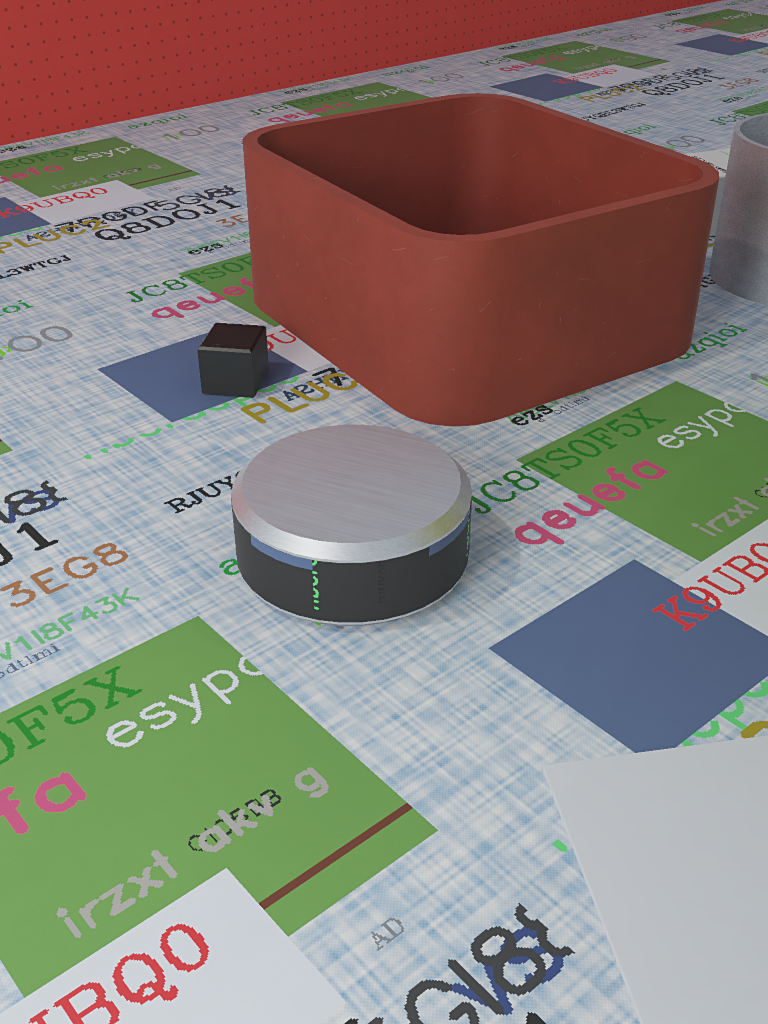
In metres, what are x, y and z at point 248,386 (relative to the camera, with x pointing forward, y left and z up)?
(0.509, 0.062, 0.057)

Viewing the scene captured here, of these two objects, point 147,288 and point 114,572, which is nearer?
point 114,572

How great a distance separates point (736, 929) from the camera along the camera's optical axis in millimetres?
279

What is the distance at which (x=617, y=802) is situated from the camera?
313 mm

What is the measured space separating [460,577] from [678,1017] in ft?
0.555

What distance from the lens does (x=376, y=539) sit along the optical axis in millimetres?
361

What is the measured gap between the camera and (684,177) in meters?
0.535

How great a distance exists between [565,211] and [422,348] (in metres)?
0.189

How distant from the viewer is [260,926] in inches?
11.12

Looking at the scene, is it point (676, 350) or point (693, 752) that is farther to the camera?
point (676, 350)

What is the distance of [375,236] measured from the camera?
0.472 meters

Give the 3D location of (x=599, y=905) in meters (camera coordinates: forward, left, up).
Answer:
(0.285, -0.055, -0.101)

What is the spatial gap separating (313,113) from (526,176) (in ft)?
1.135

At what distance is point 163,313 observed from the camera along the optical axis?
23.27 inches

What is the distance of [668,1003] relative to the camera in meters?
0.263

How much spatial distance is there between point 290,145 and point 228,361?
0.151 meters

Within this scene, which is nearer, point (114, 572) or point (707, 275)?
point (114, 572)
